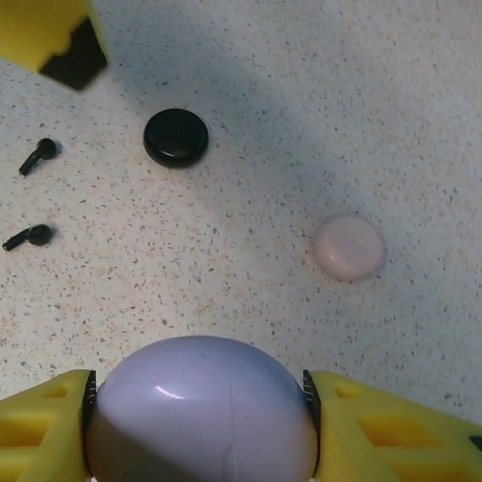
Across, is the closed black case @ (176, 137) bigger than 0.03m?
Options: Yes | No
Yes

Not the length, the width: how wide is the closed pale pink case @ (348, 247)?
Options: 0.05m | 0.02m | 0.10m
0.05m

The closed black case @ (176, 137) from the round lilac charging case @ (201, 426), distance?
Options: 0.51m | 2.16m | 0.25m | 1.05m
0.25m

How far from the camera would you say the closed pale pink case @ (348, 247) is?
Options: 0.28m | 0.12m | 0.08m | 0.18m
0.28m

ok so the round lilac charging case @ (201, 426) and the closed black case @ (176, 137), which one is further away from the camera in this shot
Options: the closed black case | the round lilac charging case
the closed black case

